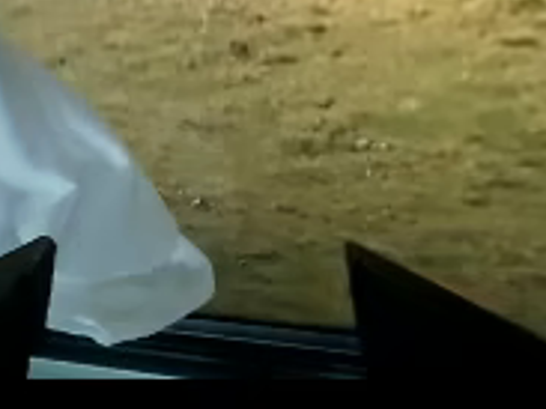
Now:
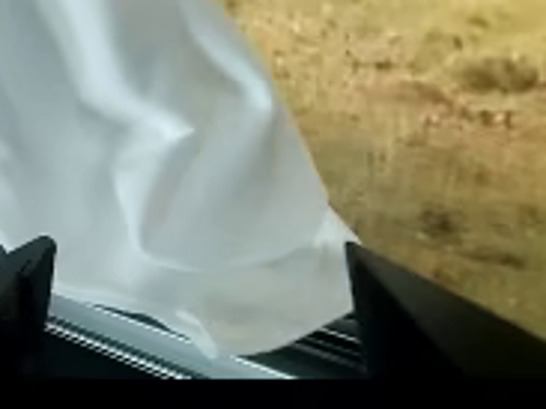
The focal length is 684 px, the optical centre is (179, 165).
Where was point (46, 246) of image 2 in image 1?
on the gripper
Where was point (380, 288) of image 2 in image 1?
on the gripper
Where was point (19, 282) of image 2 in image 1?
on the gripper
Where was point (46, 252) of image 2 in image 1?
on the gripper
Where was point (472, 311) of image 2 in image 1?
on the gripper
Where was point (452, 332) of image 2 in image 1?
on the gripper
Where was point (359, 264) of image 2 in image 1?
on the gripper
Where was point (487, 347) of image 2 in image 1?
on the gripper
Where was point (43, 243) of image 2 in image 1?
on the gripper
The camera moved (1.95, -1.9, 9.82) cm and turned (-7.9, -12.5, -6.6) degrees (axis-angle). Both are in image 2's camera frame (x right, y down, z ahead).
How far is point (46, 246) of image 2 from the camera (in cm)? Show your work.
In image 1: it moves with the camera, so can't triangulate
Depth ≈ 16.0 cm
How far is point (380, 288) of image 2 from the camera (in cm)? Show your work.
In image 1: it moves with the camera, so can't triangulate
Depth ≈ 14.4 cm
